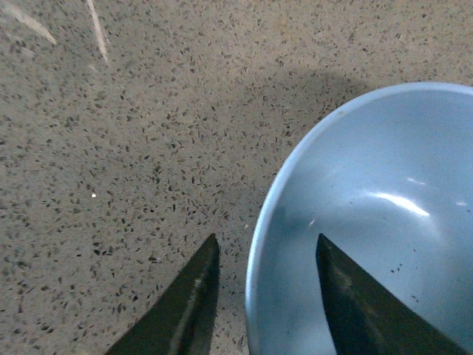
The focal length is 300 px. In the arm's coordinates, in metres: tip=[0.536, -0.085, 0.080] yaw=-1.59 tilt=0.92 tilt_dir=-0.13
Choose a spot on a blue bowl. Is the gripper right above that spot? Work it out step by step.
Blue bowl: at (378, 179)
Where the gripper would land: (246, 255)
Gap right in the picture ≈ 0.053 m
Gap up in the picture ≈ 0.031 m
Picture right, in the arm's axes = (cos(yaw), sin(yaw)) = (cos(-1.59), sin(-1.59)) = (-0.019, -1.000)
Picture up, in the arm's axes = (-sin(yaw), cos(yaw)) = (1.000, -0.019)
Move = gap right × picture right + gap up × picture up = 0.053 × (-0.019, -1.000) + 0.031 × (1.000, -0.019) = (0.030, -0.054) m
Target = tip + move = (0.536, -0.085) + (0.030, -0.054) = (0.566, -0.139) m
Distance to move = √(0.030² + (-0.054)²) = 0.062 m
Lined up (within 0.02 m)? 0.062 ≥ 0.02, so no
